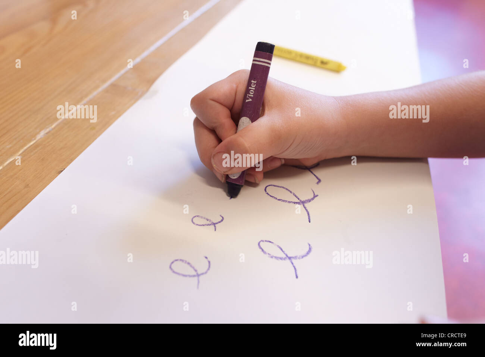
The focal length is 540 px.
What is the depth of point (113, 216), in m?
0.287
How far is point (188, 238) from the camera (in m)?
0.282
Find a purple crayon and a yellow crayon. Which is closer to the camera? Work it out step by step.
Purple crayon: at (252, 103), depth ≈ 29.5 cm
Yellow crayon: at (309, 59), depth ≈ 43.4 cm
Compare the depths: 29.5 < 43.4
Closer: purple crayon
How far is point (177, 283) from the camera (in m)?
0.261
